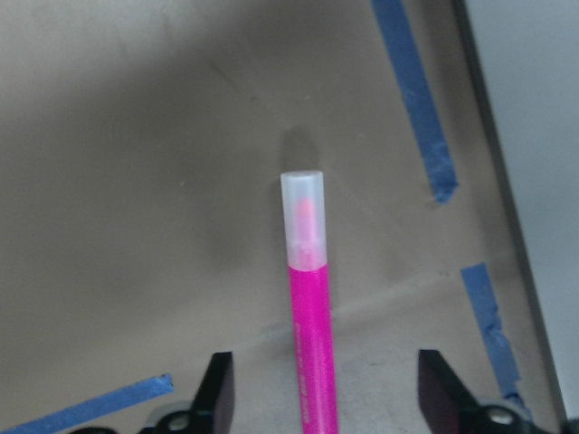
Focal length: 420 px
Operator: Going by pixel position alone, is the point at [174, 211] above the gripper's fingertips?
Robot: yes
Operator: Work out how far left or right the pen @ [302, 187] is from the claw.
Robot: left 0.3 inches
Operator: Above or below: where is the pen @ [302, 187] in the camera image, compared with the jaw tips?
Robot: above
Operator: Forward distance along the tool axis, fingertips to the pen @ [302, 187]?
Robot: around 0.2 inches
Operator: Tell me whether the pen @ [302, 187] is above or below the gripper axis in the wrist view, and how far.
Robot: up 2.7 inches
